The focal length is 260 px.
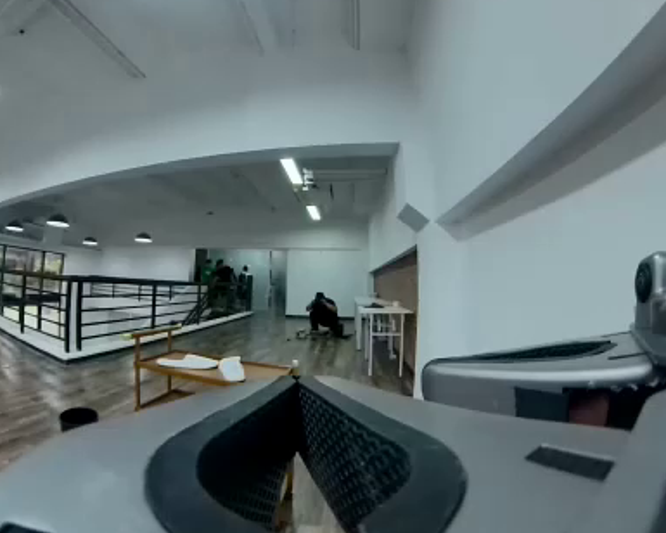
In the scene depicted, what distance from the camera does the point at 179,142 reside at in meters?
2.025

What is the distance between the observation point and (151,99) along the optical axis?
6.852 feet

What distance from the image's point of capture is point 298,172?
13.142 ft

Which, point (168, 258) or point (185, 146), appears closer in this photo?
point (185, 146)

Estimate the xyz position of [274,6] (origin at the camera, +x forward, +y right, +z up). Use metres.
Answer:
(1.583, -0.411, 2.195)

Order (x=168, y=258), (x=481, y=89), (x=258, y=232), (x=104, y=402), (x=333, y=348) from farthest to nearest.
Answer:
(x=258, y=232) → (x=168, y=258) → (x=333, y=348) → (x=104, y=402) → (x=481, y=89)

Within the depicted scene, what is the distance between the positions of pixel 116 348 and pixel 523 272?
4157 mm

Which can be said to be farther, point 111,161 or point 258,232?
point 258,232

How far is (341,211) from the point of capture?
6.446m

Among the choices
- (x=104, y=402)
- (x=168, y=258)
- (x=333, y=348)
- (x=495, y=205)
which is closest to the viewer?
(x=495, y=205)

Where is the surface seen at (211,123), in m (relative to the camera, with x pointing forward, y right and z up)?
(2.019, -1.072, 1.307)

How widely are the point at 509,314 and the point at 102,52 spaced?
168.33 inches

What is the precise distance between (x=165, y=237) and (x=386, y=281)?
188.64 inches

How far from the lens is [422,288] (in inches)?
78.44

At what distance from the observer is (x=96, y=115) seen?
2.128 meters

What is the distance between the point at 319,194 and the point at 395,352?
3.241 metres

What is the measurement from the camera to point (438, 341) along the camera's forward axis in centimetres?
167.3

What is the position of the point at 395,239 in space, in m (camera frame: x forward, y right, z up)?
(3.512, 0.838, 0.354)

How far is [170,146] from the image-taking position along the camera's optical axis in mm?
2028

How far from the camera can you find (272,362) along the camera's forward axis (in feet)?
10.705

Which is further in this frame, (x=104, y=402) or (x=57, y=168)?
(x=57, y=168)

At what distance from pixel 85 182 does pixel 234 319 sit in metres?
4.515

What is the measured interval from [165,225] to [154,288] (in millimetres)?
2217
